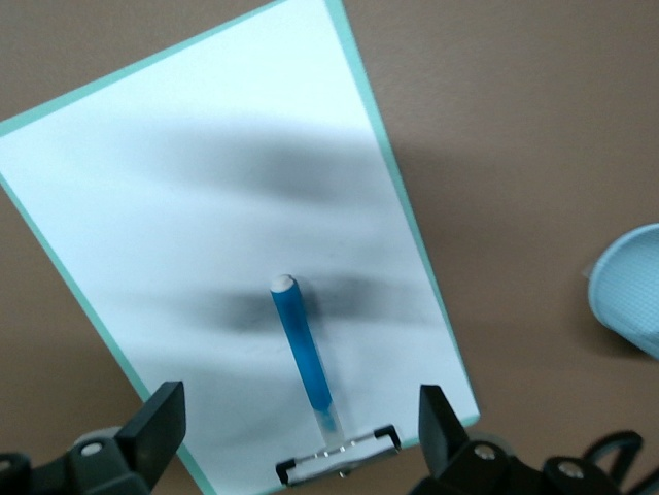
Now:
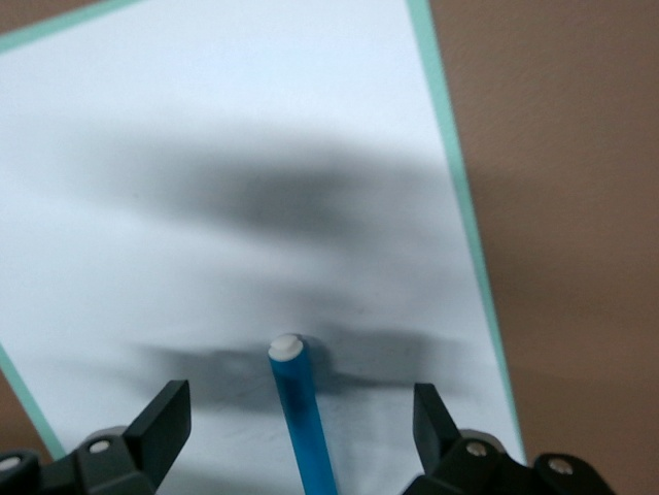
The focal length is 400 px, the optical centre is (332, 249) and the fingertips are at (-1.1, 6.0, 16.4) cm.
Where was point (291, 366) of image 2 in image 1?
[287, 297]
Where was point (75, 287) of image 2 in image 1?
[129, 244]
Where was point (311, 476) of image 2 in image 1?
[308, 374]
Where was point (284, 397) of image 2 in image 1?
[284, 320]
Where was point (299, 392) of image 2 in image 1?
[294, 317]
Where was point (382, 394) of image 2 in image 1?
[353, 315]
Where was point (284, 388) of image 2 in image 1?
[283, 313]
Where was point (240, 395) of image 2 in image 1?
[253, 321]
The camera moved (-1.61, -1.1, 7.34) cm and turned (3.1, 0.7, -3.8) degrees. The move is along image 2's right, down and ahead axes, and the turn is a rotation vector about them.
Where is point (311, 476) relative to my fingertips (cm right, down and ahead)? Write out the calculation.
In image 1: (308, 374)
Lens distortion: small
Corrected for the turn = (308, 374) rotated by (-3.1, -0.7, 3.8) degrees = (293, 396)
Shift in y = 396 - 476 = -80 px
Pixels from centre = 396 - 249 = 147 px
Depth = (focal length · move down - pixels from centre · move ahead) / shift = (400 · (-1.1) - 147 · 7.34) / (-80) = (-440 - 1078.98) / (-80) = -1518.98 / (-80) = 19.0 cm
Right of the camera = (x - centre x) · depth / focal length = (311 - 332) · 19.0 / 400 = -1.0 cm
Down from the camera = (y - centre y) · depth / focal length = (476 - 249) · 19.0 / 400 = 10.8 cm
Offset = (right, down, depth) - fingertips = (-1.0, 10.8, 19.0) - (-1.1, 6.0, 16.4) = (0.1, 4.8, 2.6) cm
Between the fingers? no
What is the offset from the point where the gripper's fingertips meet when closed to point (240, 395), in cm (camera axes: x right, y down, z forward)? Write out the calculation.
In image 1: (253, 321)
Lens distortion: small
Corrected for the turn = (253, 321) rotated by (-3.1, -0.7, 3.8) degrees = (242, 338)
Shift in y = 338 - 395 = -57 px
Pixels from centre = 338 - 249 = 89 px
Depth = (focal length · move down - pixels from centre · move ahead) / shift = (400 · (-1.1) - 89 · 7.34) / (-57) = (-440 - 653.26) / (-57) = -1093.26 / (-57) = 19.2 cm
Right of the camera = (x - centre x) · depth / focal length = (240 - 332) · 19.2 / 400 = -4.4 cm
Down from the camera = (y - centre y) · depth / focal length = (395 - 249) · 19.2 / 400 = 7.0 cm
Offset = (right, down, depth) - fingertips = (-4.4, 7.0, 19.2) - (-1.1, 6.0, 16.4) = (-3.3, 1.0, 2.8) cm
Between the fingers? no
